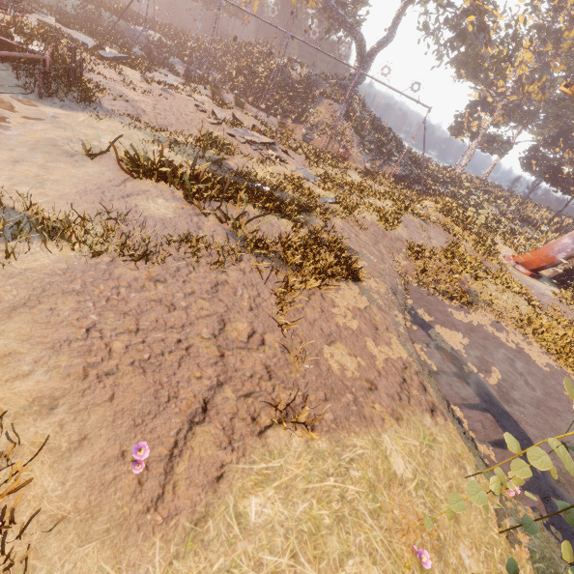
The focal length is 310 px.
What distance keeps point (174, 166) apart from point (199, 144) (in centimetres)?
458

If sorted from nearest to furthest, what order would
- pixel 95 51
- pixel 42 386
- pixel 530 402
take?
pixel 42 386 < pixel 530 402 < pixel 95 51

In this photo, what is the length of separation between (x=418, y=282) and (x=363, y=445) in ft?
29.2

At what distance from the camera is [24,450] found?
10.5 feet

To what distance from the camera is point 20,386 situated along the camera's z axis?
3.61 m

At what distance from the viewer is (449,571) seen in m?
4.05

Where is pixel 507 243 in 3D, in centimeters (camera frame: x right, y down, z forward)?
(1828, -357, 2496)

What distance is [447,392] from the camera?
7.44 metres

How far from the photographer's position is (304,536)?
3.51 metres

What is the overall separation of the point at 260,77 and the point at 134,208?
99.8 ft

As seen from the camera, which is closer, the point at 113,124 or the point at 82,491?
the point at 82,491

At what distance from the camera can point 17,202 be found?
229 inches

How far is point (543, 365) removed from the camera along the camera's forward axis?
430 inches

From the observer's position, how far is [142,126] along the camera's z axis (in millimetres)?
11677

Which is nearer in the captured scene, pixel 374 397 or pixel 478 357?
pixel 374 397

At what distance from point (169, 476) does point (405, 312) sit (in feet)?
26.9

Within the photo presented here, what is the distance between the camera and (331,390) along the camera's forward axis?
5349 millimetres

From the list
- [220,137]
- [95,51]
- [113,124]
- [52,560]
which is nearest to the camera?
[52,560]

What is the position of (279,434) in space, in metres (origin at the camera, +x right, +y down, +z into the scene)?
(-0.09, 2.05, 4.36)

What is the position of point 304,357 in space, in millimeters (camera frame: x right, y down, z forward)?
(308, 1170, 5197)

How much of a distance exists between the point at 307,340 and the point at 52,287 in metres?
4.32

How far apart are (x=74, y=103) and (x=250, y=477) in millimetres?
13130

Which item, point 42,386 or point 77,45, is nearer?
point 42,386
